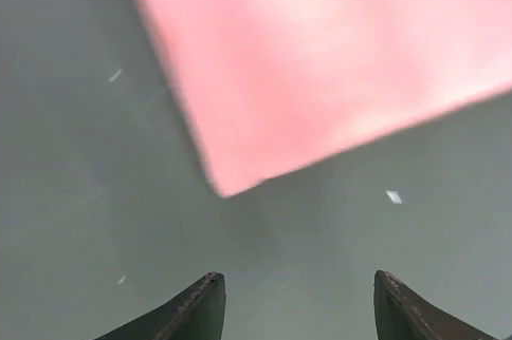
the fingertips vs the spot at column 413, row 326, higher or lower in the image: higher
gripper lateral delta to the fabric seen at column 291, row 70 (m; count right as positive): -0.003
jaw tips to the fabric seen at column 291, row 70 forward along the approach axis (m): 0.083
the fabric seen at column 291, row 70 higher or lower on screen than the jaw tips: higher
